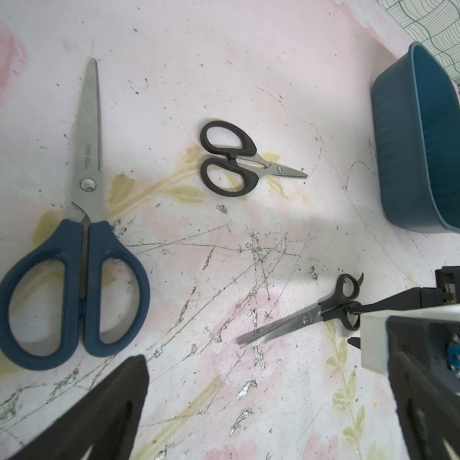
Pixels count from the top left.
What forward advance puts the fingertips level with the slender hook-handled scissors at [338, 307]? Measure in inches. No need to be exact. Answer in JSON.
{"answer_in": 5}
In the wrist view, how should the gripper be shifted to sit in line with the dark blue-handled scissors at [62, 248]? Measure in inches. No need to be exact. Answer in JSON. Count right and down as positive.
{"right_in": -4, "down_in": -1}
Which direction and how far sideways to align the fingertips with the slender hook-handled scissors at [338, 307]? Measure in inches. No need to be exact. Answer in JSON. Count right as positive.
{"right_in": 3}
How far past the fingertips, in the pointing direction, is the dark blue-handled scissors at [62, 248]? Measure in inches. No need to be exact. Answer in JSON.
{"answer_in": 2}
